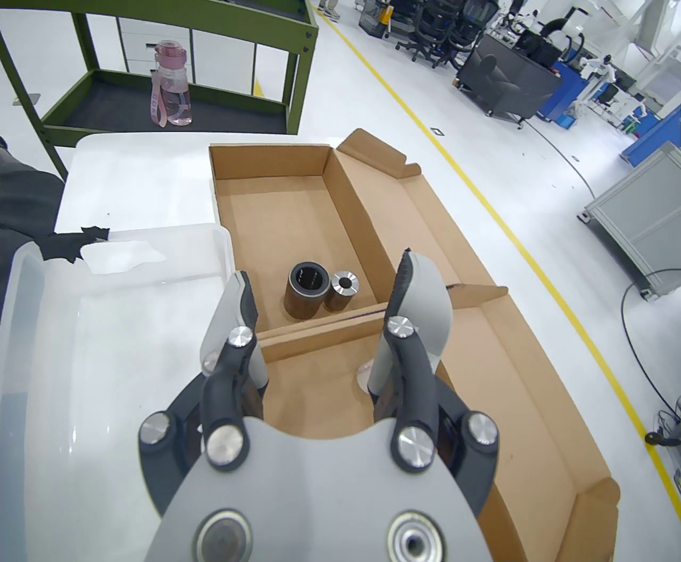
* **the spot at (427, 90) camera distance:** 273.1 cm
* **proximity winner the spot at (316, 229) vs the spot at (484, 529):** the spot at (484, 529)
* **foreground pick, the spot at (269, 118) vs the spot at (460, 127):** the spot at (269, 118)
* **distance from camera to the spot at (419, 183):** 59.5 cm
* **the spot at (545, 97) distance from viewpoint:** 287.5 cm
